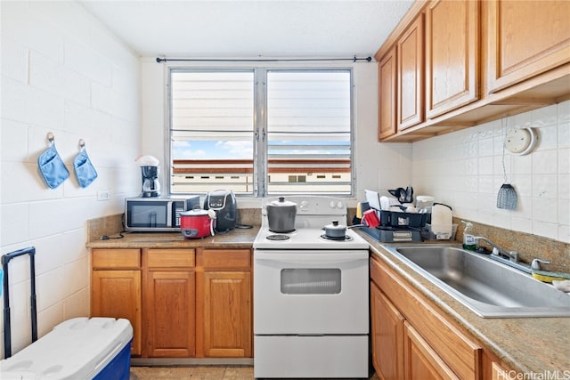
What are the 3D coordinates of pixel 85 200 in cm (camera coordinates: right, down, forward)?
(-131, 7, 176)

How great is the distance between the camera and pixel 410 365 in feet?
3.84

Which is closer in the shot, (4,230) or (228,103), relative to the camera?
(4,230)

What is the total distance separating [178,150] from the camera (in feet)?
8.30

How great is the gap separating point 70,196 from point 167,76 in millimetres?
1390

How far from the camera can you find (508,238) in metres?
1.39

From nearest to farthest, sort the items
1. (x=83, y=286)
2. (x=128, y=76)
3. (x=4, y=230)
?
(x=4, y=230)
(x=83, y=286)
(x=128, y=76)

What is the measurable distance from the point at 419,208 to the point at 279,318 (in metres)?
1.27

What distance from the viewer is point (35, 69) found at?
139 cm

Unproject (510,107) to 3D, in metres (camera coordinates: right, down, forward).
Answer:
(1.02, -0.37, 1.21)

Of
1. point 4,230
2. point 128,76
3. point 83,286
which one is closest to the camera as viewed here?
point 4,230

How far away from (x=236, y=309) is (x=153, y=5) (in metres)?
2.05

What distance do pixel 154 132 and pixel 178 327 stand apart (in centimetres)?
167

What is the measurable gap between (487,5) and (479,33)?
0.33 feet

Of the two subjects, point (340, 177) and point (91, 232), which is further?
point (340, 177)

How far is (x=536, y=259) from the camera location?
120cm

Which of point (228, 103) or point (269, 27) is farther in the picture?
point (228, 103)

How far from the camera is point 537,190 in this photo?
1.24 meters

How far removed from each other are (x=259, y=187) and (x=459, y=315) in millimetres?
1888

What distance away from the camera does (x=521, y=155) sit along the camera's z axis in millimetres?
1321

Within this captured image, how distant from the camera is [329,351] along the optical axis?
167 centimetres

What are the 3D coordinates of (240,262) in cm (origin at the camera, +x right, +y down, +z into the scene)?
(-30, 49, 179)

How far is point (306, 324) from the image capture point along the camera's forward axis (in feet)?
5.48
